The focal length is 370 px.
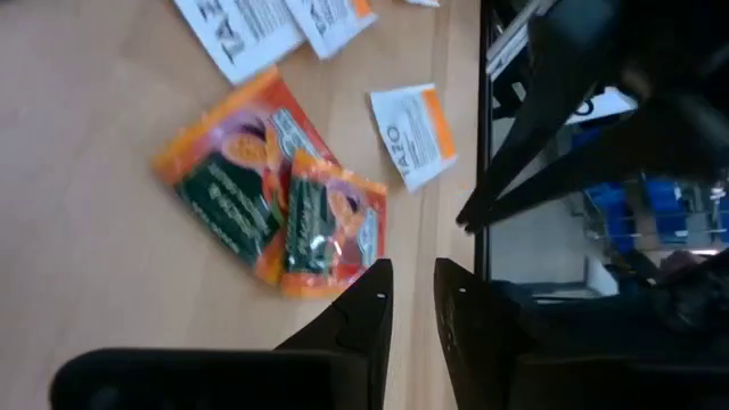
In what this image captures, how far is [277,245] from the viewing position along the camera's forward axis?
155mm

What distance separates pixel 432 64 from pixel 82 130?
24.9 centimetres

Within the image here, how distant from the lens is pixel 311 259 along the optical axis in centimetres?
16.7

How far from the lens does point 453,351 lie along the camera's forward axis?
0.080 metres

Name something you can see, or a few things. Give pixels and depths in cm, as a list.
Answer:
- white sachets (412, 134): 25.3 cm

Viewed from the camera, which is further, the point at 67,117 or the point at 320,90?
the point at 320,90

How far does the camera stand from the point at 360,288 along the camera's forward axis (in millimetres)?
80

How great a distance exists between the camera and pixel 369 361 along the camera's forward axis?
0.058m

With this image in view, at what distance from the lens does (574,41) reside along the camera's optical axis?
11.2cm

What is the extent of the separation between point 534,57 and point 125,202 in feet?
0.479

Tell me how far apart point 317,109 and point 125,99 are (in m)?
0.088

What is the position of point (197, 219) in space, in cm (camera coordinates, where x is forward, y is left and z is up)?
(13.5, 6.2, -0.4)

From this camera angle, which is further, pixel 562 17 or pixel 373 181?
pixel 373 181

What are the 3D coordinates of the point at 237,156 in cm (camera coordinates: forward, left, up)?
(14.5, 5.1, 2.1)

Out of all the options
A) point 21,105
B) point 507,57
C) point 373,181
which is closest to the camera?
point 21,105

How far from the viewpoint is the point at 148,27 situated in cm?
12.8

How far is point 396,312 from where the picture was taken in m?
0.224

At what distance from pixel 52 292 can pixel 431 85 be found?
0.252 m
